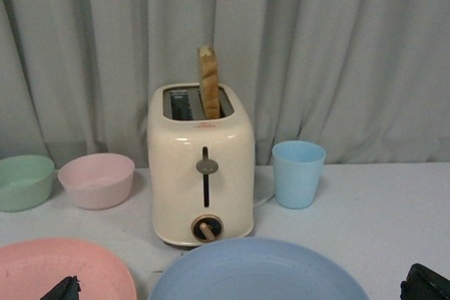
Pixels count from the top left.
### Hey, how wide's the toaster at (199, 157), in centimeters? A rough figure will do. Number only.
13

